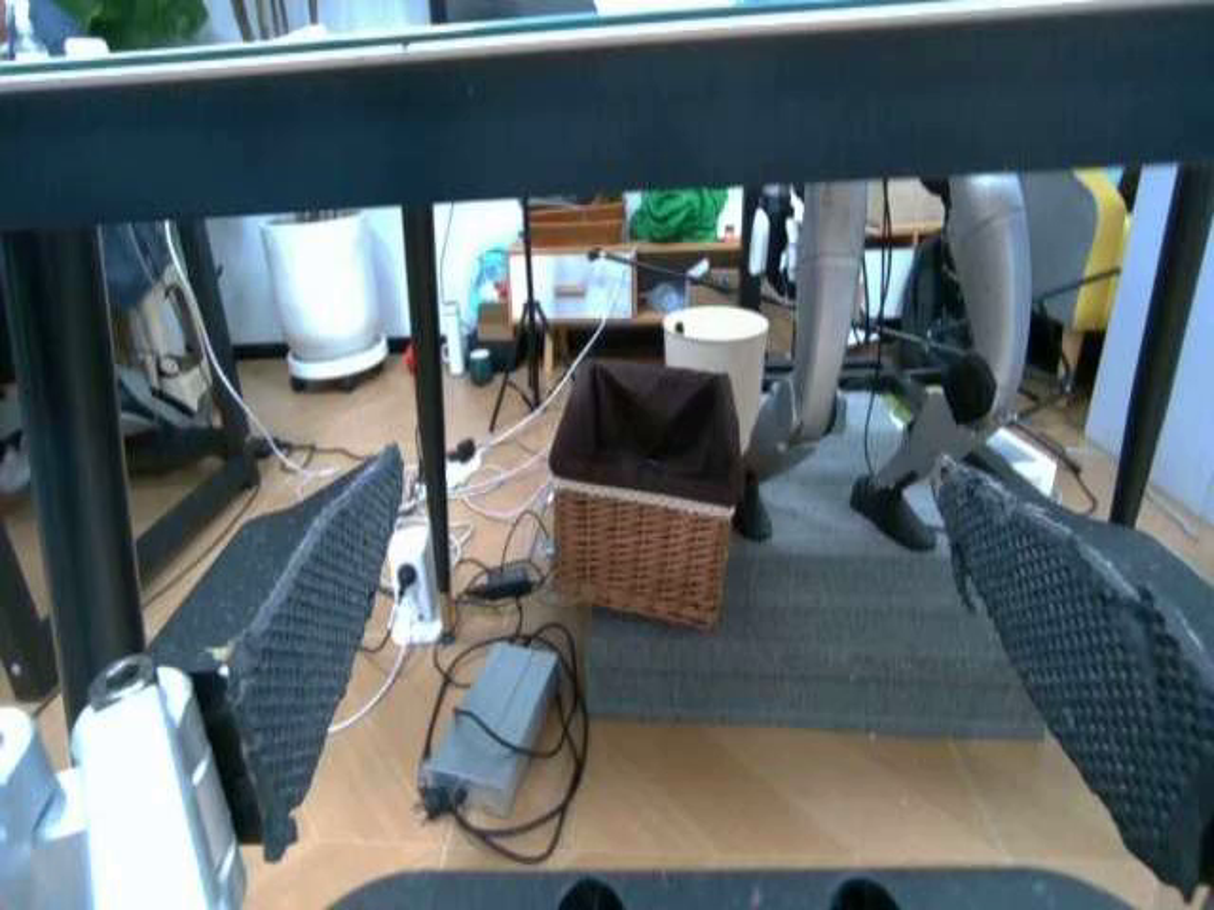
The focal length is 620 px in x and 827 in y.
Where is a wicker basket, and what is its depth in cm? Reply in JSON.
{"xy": [642, 554], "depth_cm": 104.3}
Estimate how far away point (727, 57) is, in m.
0.221
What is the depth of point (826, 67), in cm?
22.0
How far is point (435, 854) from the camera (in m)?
0.889
